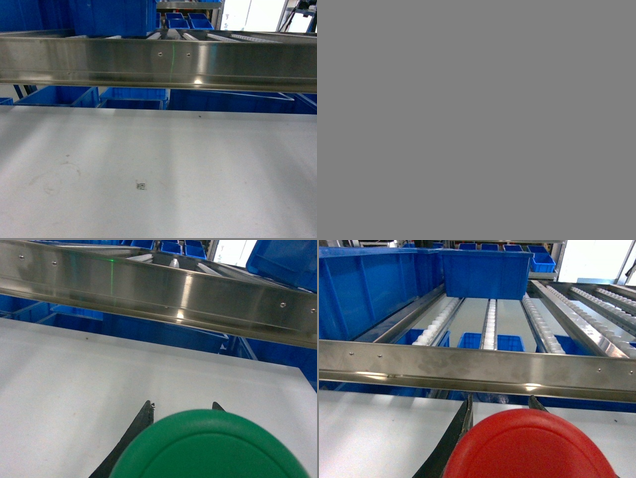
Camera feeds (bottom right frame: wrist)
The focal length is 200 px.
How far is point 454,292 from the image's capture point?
0.793m

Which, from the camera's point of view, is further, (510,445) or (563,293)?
(563,293)

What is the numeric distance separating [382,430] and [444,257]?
0.615m

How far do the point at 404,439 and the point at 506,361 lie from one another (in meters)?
0.262

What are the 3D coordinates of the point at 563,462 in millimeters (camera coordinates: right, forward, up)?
(28, 68, -34)

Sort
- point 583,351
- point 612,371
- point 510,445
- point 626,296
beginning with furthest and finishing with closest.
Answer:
point 626,296
point 583,351
point 612,371
point 510,445

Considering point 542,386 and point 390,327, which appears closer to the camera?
point 542,386

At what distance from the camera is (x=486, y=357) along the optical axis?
1.157 feet

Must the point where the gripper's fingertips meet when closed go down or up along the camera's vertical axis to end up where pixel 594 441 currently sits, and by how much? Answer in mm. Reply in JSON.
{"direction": "down", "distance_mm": 140}

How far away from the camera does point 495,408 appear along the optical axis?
0.470 metres

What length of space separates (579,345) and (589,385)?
0.141 m

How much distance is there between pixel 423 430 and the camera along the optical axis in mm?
423

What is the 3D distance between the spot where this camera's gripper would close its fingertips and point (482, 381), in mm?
280

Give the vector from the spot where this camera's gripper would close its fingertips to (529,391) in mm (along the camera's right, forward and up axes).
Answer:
(82, 283, -32)

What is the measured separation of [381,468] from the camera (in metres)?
0.365

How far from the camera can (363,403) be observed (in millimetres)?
479

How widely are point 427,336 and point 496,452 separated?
1.394ft

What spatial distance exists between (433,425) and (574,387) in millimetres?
299

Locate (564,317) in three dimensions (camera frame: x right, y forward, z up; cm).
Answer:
(24.4, 58.7, 13.6)

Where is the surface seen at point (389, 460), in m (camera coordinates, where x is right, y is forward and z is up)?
(-0.176, 0.377, -0.185)

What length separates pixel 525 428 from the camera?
6.8 cm

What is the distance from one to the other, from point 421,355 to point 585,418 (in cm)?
38.6

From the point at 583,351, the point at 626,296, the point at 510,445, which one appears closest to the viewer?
the point at 510,445

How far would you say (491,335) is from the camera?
48.3cm

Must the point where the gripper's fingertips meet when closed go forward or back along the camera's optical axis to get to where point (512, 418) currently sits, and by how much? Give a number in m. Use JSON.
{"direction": "back", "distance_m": 0.030}

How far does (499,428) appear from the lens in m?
0.067

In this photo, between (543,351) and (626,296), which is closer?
(543,351)
